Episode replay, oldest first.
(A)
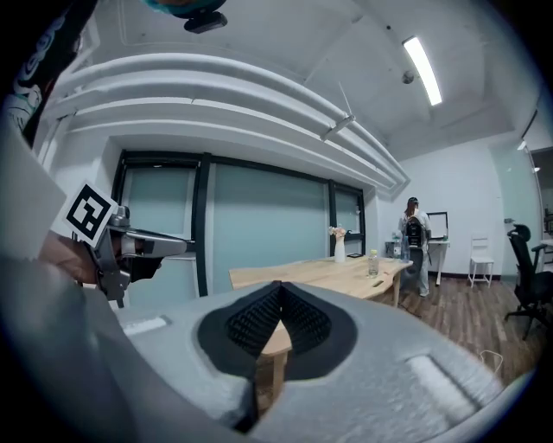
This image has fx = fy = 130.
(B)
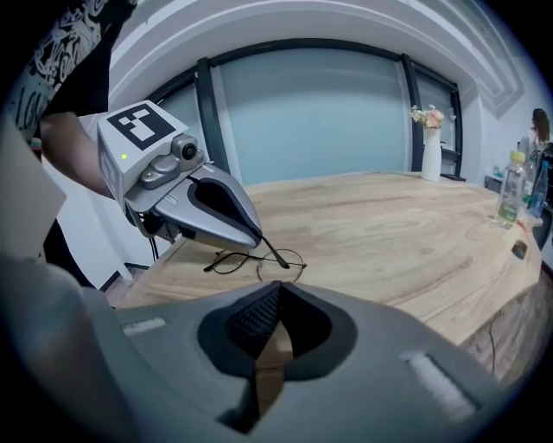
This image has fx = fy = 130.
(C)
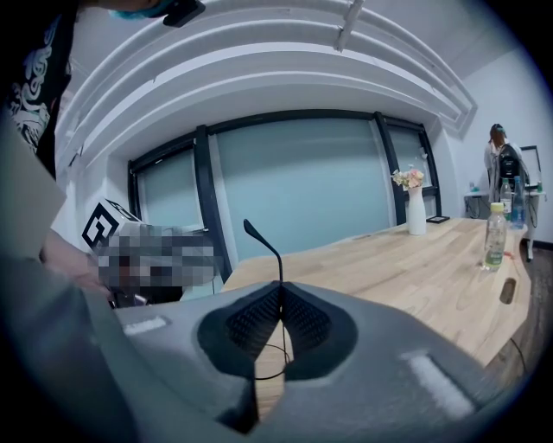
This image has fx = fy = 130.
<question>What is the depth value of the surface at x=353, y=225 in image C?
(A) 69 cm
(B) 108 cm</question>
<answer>B</answer>
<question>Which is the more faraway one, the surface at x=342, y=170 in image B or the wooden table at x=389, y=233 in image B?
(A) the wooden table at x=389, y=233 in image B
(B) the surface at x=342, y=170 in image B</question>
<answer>B</answer>
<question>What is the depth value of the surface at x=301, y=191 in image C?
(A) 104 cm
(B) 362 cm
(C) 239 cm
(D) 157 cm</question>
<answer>A</answer>
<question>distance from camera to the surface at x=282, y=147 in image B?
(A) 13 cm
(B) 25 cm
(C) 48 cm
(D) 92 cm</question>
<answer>D</answer>
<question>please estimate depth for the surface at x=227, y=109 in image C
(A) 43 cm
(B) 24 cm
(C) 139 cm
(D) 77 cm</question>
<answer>D</answer>
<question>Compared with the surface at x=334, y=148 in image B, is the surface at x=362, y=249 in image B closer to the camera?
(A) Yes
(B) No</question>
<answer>A</answer>
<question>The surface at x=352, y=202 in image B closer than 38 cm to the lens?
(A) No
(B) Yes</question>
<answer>B</answer>
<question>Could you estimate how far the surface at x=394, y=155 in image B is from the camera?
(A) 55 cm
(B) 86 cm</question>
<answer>B</answer>
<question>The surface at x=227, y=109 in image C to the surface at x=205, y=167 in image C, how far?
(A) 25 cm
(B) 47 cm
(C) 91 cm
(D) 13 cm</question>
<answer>B</answer>
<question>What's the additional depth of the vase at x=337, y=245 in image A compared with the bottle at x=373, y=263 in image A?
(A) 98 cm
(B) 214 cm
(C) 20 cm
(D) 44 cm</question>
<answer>D</answer>
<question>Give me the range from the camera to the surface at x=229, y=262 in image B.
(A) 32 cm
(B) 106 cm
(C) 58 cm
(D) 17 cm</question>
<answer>D</answer>
